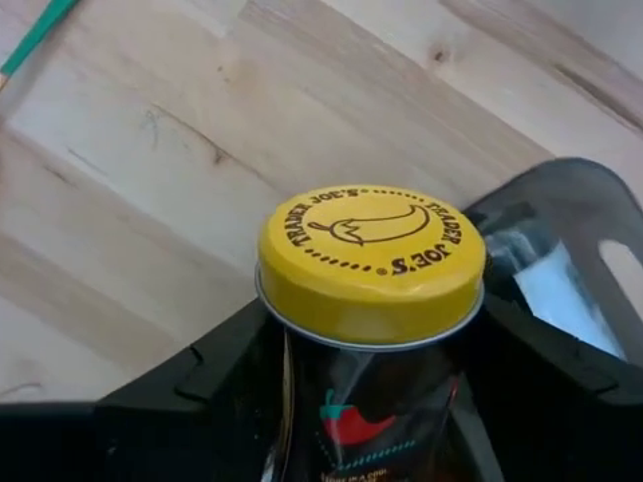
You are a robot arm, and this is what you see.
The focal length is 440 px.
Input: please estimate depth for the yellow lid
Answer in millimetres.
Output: 80 mm
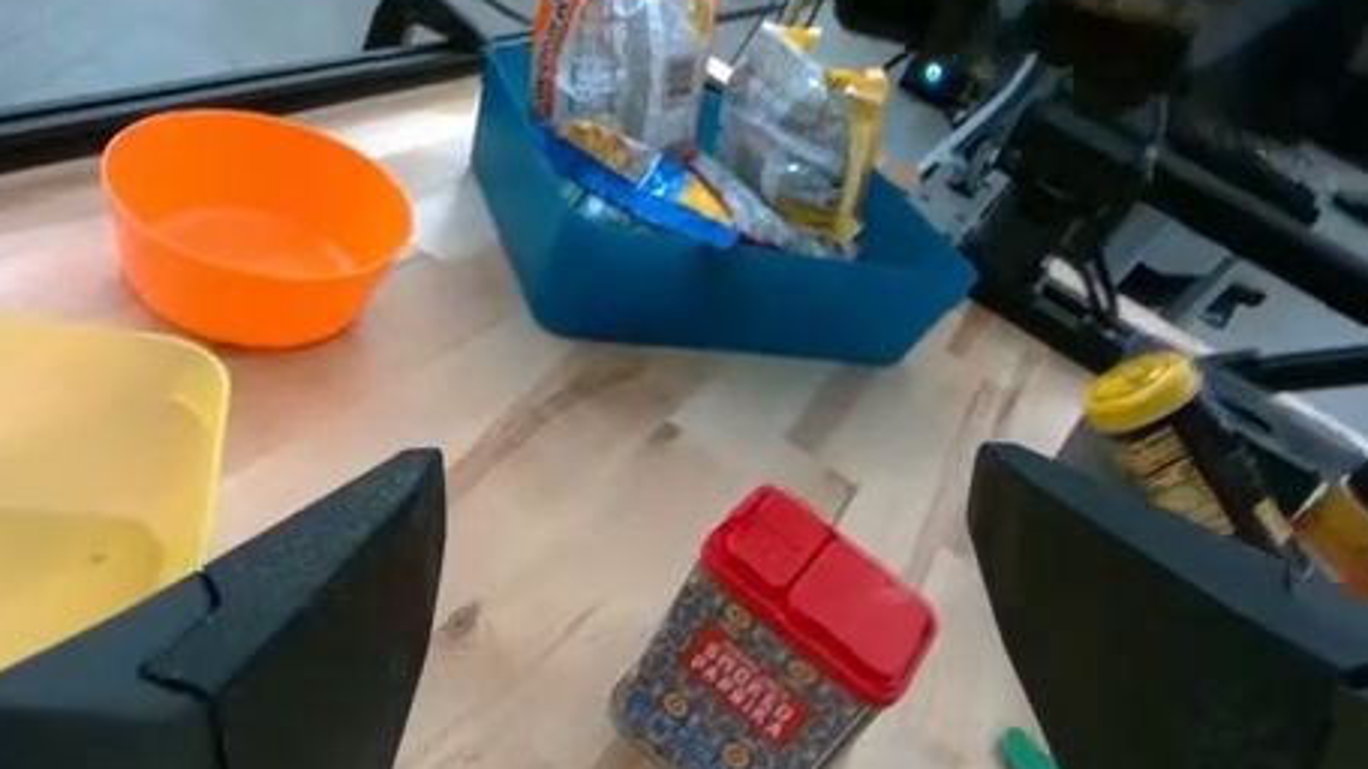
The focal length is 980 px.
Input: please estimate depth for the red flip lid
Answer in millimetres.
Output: 269 mm
